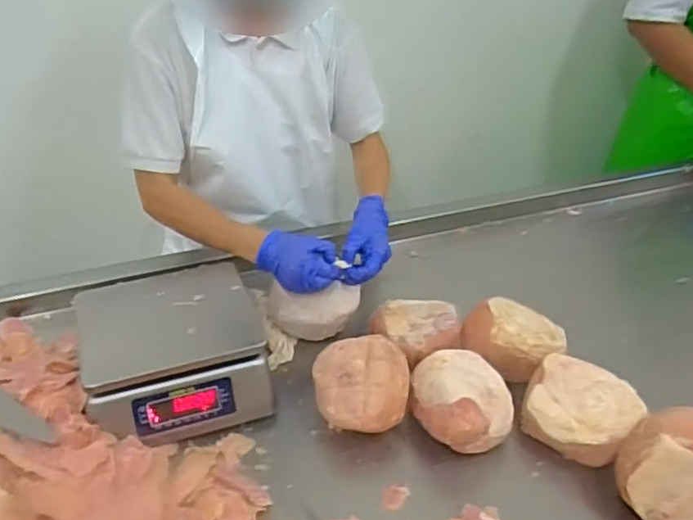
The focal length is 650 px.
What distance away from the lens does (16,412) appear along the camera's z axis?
756 millimetres

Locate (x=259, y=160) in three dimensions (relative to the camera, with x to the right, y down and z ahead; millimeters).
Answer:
(-138, -158, 1032)

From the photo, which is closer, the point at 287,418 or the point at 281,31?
the point at 287,418

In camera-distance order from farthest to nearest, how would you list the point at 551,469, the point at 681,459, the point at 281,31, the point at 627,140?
the point at 627,140
the point at 281,31
the point at 551,469
the point at 681,459

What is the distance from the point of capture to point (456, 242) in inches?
47.89

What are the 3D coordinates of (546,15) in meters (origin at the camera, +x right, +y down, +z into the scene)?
(0.524, -0.643, 1.729)

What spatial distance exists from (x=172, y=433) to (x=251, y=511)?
0.518 feet

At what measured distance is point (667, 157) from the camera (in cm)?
155.2

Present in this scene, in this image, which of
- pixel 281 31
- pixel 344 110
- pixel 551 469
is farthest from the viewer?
pixel 344 110

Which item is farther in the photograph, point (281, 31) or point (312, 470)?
point (281, 31)

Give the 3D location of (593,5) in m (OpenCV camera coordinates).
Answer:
(0.623, -0.643, 1.665)

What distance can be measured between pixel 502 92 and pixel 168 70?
1.160 meters

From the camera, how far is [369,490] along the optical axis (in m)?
0.815

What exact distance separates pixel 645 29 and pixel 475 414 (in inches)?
45.80

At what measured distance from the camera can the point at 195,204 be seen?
39.09 inches

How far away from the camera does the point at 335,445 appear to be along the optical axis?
841 millimetres

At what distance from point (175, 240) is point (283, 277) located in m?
0.306

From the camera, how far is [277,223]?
3.604 ft

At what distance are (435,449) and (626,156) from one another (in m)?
1.147

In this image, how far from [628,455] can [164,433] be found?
1.772 ft

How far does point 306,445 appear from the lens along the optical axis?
840 millimetres

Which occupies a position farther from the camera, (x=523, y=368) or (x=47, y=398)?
(x=523, y=368)

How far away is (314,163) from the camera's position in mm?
1089
